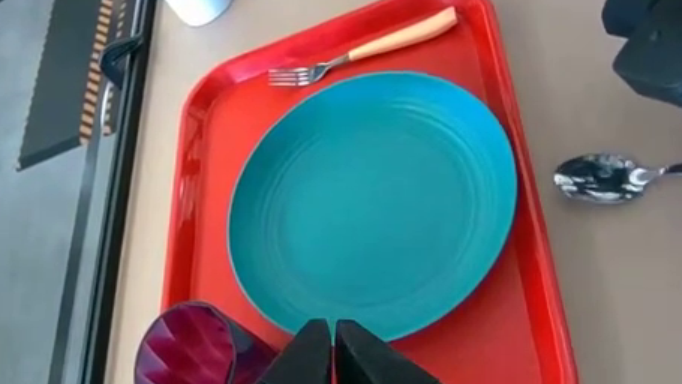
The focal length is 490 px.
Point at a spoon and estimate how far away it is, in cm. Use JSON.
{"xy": [601, 177], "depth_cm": 35.8}
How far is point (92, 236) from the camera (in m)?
2.102
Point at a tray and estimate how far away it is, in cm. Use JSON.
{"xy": [495, 350], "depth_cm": 36.2}
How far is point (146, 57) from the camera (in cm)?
70.8
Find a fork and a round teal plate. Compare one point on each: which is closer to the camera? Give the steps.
Fork: at (299, 77), depth: about 54.0 cm
Round teal plate: at (375, 195), depth: about 43.7 cm
Comparison: 43.7 < 54.0
Answer: round teal plate
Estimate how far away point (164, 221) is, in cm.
57.4
